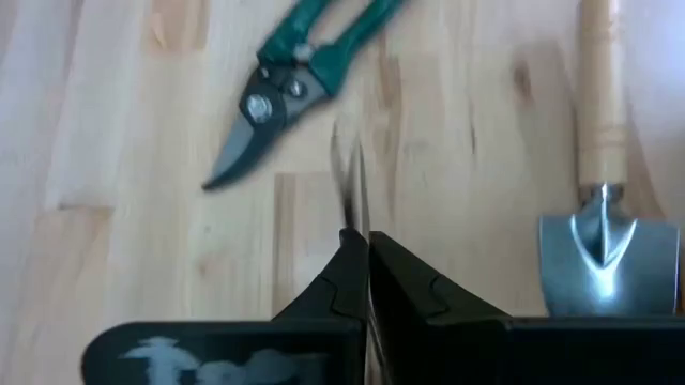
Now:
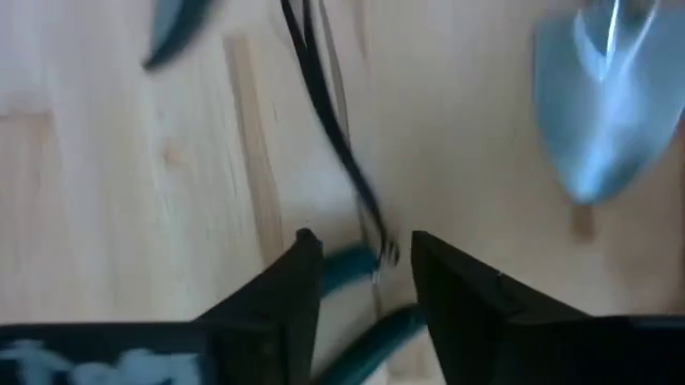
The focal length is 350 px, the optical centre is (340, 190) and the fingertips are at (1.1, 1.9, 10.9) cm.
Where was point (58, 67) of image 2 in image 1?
[131, 174]
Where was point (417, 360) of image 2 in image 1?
out of view
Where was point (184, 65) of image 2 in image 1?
[237, 193]
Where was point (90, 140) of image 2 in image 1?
[139, 240]
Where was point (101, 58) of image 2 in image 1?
[168, 173]
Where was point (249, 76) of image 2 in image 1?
[291, 211]
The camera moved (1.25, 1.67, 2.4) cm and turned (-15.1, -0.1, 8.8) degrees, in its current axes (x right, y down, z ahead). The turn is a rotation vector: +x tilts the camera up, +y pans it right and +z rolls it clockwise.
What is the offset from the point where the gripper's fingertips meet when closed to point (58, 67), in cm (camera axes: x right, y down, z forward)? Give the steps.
Same point in image 1: (131, 174)
Lens distortion: small
With the camera's turn undone = (131, 174) rotated by (15.1, 0.1, -8.8) degrees = (117, 113)
Parallax in x = 117 - 58 = 59 px
Pixels from centre = 117 - 340 = -223 px
Depth = (focal length × move right - pixels from centre × move ahead) / parallax = (350 × 1.25 - (-223) × 2.4) / 59 = (437.5 - (-535.2)) / 59 = 972.7 / 59 = 16.5 cm
Right of the camera ≈ -13.5 cm
Down from the camera ≈ -5.9 cm
From the fingertips = (right, down, depth) - fingertips = (-13.5, -5.9, 16.5) - (1.1, 1.9, 10.9) = (-14.6, -7.8, 5.6) cm
If I closed now, would that point be between the fingertips? no
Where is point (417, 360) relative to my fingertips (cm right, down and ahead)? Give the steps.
Same point in image 1: out of view, so can't triangulate
Estimated depth ≈ 14.0 cm
Right of the camera = (x - centre x) × depth / focal length = (417 - 340) × 14.0 / 350 = 3.1 cm
Down from the camera = (y - centre y) × depth / focal length = (360 - 190) × 14.0 / 350 = 6.8 cm
From the fingertips = (right, down, depth) - fingertips = (3.1, 6.8, 14.0) - (1.1, 1.9, 10.9) = (2.0, 4.9, 3.1) cm
If I closed now, would that point be between the fingertips? no
